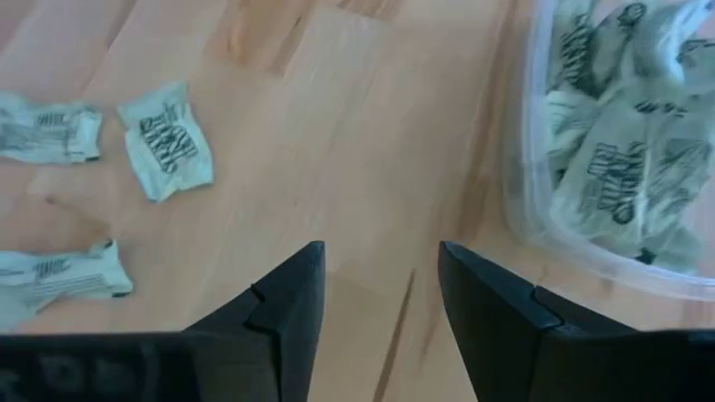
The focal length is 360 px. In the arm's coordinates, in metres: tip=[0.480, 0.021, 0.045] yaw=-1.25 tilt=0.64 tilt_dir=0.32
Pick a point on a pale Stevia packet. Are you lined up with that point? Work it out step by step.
Pale Stevia packet: at (168, 146)
Going straight down, the gripper lands at: (379, 274)
Offset right in the picture ≈ -0.095 m
Offset up in the picture ≈ 0.055 m
Picture right, in the arm's axes = (cos(yaw), sin(yaw)) = (cos(-1.25), sin(-1.25)) = (0.315, -0.949)
Picture up, in the arm's axes = (-sin(yaw), cos(yaw)) = (0.949, 0.315)
Move = offset right · picture right + offset up · picture up = -0.095 · (0.315, -0.949) + 0.055 · (0.949, 0.315) = (0.022, 0.107) m
New position = tip + move = (0.480, 0.021) + (0.022, 0.107) = (0.502, 0.128) m
Distance to move = √(0.022² + 0.107²) = 0.109 m
Lined up (within 0.02 m)? 0.109 ≥ 0.02, so no
